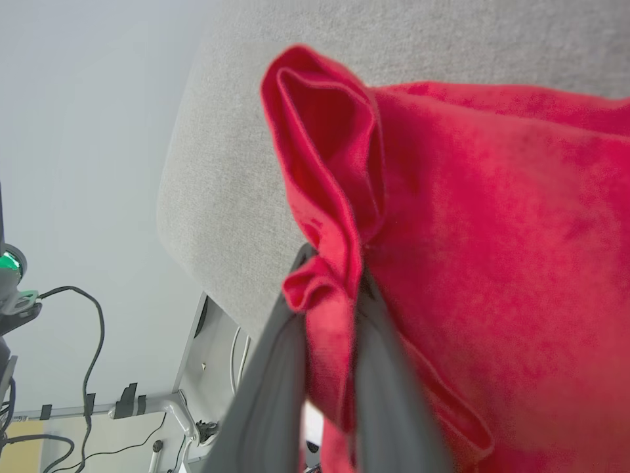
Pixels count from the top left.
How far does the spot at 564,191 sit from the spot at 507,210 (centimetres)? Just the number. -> 1.6
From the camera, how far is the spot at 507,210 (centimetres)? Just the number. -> 9.8
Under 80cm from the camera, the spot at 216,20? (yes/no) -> yes
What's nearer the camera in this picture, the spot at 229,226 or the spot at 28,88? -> spot at 229,226
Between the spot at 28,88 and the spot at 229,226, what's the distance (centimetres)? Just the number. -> 53.4
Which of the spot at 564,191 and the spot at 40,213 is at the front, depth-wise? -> spot at 564,191
